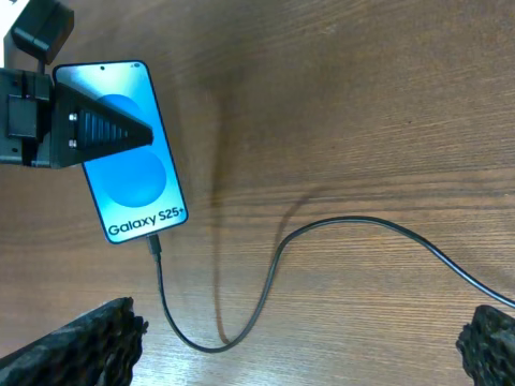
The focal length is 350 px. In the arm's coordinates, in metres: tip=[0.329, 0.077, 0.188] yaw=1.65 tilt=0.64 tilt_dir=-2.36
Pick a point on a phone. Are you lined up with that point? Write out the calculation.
Phone: pixel (133, 183)
Going straight down, the gripper lands at: (417, 247)
Gap right in the image: about -0.235 m
Gap up in the image: about 0.052 m
Image right, in the arm's axes = (cos(yaw), sin(yaw)) = (cos(1.65), sin(1.65)) = (-0.079, 0.997)
Image up, in the arm's axes = (-sin(yaw), cos(yaw)) = (-0.997, -0.079)
Move = gap right * image right + gap up * image up = -0.235 * (-0.079, 0.997) + 0.052 * (-0.997, -0.079) = (-0.033, -0.238) m
Goal = tip + move = (0.329, 0.077) + (-0.033, -0.238) = (0.296, -0.161) m
Distance to move = sqrt((-0.033)^2 + (-0.238)^2) = 0.240 m
Lined up (within 0.02 m)? 0.240 >= 0.02, so no
